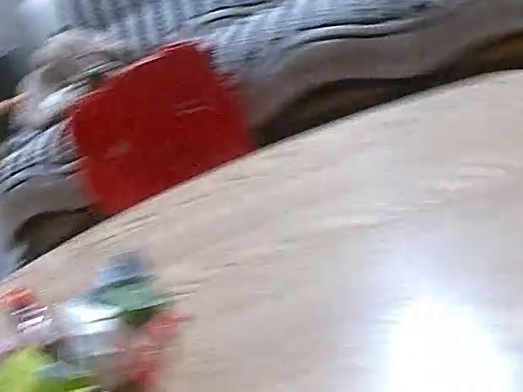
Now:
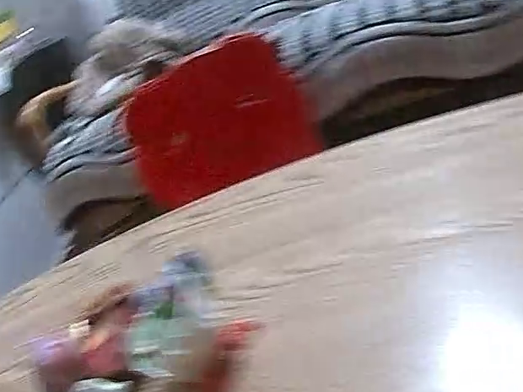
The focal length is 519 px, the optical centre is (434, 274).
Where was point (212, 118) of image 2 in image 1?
[153, 126]
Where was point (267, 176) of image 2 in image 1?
[205, 178]
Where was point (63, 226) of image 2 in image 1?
[15, 239]
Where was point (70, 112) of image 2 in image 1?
[16, 126]
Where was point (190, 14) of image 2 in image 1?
[132, 24]
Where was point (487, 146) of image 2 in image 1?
[411, 139]
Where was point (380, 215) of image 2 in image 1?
[309, 209]
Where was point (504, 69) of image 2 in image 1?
[437, 68]
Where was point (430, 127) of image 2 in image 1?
[358, 125]
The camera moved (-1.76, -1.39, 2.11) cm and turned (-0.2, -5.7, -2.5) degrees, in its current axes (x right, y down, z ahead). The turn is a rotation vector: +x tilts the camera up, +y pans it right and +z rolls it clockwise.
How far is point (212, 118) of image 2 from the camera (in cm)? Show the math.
Match in image 1: (153, 126)
Lens distortion: too large to triangulate
Depth by eye ~ 84.8 cm
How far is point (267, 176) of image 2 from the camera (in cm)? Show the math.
Match in image 1: (205, 178)
Lens distortion: too large to triangulate
Depth by eye ~ 58.4 cm
